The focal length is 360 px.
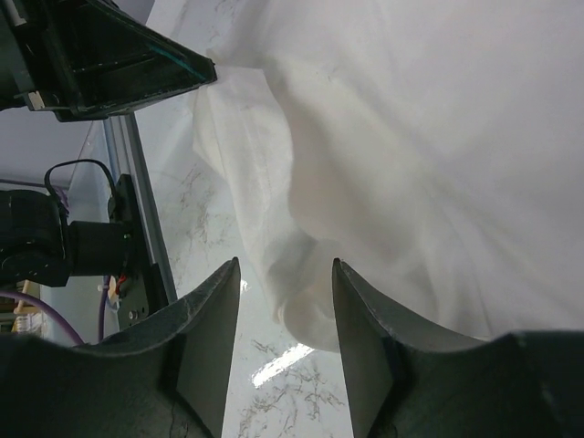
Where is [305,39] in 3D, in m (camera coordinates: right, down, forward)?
(0.010, -0.118, 0.232)

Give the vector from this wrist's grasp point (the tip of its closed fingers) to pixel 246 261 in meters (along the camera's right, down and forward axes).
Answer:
(-0.031, 0.011, 0.125)

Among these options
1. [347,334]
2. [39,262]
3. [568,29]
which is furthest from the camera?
[39,262]

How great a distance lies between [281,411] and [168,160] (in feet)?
0.919

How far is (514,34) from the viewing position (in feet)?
0.489

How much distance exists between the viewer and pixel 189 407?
0.074m

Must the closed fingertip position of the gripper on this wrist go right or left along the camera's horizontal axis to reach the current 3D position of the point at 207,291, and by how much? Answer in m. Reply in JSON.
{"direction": "left", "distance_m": 0.023}

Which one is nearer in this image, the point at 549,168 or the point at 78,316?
the point at 549,168

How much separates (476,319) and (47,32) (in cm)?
26.7

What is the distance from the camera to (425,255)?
170 millimetres

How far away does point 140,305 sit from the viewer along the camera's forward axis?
1.256 feet

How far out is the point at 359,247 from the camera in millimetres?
198

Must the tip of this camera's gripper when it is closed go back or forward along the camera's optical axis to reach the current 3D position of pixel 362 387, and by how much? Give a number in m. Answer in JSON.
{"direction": "back", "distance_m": 0.059}

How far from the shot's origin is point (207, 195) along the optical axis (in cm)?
32.4

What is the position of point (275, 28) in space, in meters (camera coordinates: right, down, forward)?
(-0.011, -0.136, 0.252)

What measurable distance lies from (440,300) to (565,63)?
10.7 cm

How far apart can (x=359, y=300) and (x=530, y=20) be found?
139 millimetres

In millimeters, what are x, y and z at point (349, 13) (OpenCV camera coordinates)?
(36, -125, 213)

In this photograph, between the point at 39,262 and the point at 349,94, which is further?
the point at 39,262

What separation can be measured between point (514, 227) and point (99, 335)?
1.662 ft

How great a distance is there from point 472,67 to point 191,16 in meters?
0.323

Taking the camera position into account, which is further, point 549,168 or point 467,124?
point 467,124

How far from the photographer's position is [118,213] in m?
0.456

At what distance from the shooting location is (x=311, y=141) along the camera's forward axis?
0.224 meters

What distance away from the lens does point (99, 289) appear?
48.4 centimetres

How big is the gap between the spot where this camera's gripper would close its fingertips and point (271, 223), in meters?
0.032

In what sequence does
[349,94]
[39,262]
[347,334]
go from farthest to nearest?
[39,262], [349,94], [347,334]
